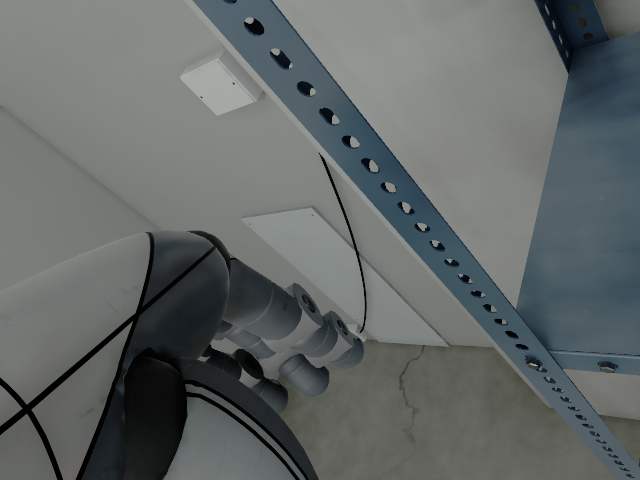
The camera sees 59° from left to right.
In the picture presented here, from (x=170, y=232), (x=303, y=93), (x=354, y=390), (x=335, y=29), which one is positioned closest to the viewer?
(x=170, y=232)

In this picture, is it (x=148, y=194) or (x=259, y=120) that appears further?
(x=148, y=194)

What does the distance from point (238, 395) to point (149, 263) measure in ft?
0.105

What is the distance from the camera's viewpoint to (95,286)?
0.090 metres

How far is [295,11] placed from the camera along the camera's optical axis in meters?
0.810

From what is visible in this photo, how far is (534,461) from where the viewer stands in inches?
66.74

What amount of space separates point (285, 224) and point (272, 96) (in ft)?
2.690

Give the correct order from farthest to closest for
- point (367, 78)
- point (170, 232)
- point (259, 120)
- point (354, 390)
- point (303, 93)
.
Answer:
point (354, 390) → point (259, 120) → point (367, 78) → point (303, 93) → point (170, 232)

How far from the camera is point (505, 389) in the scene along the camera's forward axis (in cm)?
188.9

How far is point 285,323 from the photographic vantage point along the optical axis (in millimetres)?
169

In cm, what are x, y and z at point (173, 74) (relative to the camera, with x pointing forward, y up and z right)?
(136.7, 40.3, -35.7)

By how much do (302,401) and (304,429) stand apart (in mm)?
134

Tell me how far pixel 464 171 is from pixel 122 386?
941mm

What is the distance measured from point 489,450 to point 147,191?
1438mm

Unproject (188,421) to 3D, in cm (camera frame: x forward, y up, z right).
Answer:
(8.2, -2.6, -1.9)

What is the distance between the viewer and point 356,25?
0.791 m

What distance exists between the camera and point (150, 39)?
1.290 m

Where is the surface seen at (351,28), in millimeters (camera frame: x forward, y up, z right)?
(799, 301, 45)

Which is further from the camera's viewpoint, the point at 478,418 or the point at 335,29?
the point at 478,418

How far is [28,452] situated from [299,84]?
29.5 cm

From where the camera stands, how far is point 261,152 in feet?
4.958

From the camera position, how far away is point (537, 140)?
33.37 inches

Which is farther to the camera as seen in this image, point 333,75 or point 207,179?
point 207,179
